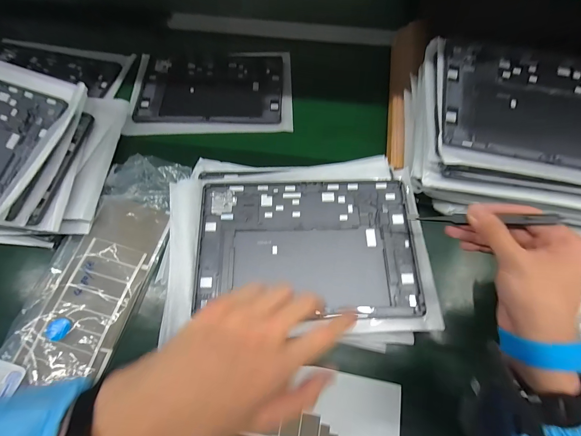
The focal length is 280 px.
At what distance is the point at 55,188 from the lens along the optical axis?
0.372 meters

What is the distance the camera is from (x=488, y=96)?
0.364m

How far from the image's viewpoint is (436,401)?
12.62 inches

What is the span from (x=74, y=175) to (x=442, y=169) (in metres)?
0.482

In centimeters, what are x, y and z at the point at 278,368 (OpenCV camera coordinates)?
(-0.7, 9.2, 17.3)

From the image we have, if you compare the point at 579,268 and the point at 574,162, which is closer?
the point at 579,268

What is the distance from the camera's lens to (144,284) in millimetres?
378

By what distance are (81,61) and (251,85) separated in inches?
12.64

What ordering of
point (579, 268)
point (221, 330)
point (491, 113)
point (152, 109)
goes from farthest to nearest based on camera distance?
point (152, 109)
point (491, 113)
point (579, 268)
point (221, 330)

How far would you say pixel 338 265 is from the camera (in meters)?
0.335

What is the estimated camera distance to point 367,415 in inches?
12.73

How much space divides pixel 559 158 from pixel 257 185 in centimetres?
36.5

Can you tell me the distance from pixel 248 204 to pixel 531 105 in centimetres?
38.1

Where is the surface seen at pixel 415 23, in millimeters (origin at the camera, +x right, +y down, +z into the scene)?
(241, -375, 548)

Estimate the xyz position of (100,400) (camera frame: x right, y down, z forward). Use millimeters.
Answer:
(-117, 112, 174)

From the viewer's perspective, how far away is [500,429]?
0.716 feet

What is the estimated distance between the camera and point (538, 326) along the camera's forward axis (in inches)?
8.76

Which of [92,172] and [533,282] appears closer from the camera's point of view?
[533,282]

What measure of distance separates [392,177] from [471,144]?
97mm

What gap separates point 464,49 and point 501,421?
42.7cm

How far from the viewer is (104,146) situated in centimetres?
41.0

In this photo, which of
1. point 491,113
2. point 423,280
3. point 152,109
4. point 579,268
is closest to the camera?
point 579,268
